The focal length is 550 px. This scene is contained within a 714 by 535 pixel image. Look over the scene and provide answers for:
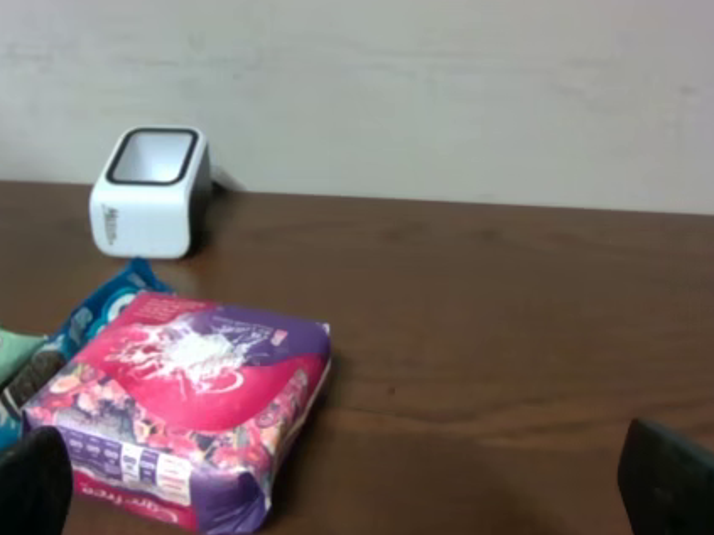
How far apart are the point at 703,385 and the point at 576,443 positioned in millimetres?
109

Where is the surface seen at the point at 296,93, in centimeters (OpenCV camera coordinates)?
(-6.1, -17.5, 55.0)

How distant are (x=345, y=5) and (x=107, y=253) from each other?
315 mm

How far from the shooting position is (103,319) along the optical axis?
13.81 inches

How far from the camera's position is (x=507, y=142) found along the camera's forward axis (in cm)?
55.8

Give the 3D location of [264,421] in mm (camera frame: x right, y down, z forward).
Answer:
(-43, 72, 253)

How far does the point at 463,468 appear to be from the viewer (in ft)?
0.972

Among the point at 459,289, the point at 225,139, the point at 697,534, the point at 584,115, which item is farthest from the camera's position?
the point at 225,139

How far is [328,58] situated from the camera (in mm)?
531

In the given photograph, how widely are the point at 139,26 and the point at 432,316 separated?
0.401 m

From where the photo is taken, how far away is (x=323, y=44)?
1.722 ft

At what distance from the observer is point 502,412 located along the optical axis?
1.093 feet

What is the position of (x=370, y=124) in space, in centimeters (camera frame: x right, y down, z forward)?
(1.3, -14.6, 56.0)

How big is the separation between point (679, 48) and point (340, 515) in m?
0.496

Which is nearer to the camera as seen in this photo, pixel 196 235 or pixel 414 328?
pixel 414 328

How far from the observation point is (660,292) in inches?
17.76

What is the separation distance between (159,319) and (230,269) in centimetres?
16.9

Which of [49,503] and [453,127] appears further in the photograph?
[453,127]

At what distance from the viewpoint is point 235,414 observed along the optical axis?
254 millimetres

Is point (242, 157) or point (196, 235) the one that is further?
point (242, 157)

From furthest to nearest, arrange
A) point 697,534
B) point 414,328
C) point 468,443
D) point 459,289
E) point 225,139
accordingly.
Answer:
1. point 225,139
2. point 459,289
3. point 414,328
4. point 468,443
5. point 697,534

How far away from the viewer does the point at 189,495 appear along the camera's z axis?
0.238m

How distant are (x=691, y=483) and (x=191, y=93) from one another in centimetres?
56.8
